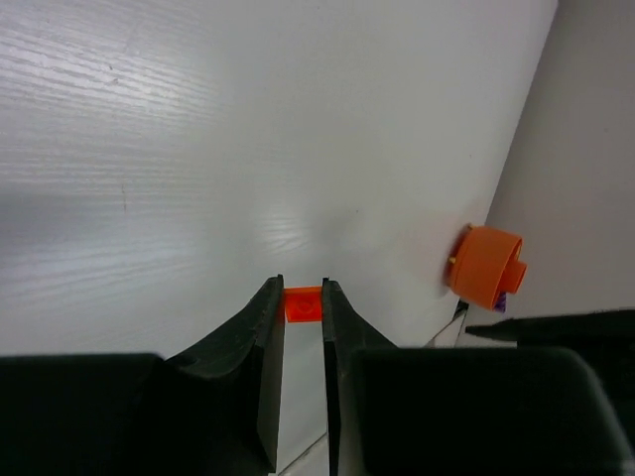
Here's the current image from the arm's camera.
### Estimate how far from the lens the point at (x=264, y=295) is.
12.2 cm

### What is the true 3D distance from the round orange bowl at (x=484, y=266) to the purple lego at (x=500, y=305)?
10.7 cm

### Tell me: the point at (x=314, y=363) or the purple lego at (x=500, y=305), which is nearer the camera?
the point at (x=314, y=363)

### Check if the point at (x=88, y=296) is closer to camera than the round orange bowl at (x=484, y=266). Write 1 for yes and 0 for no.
1

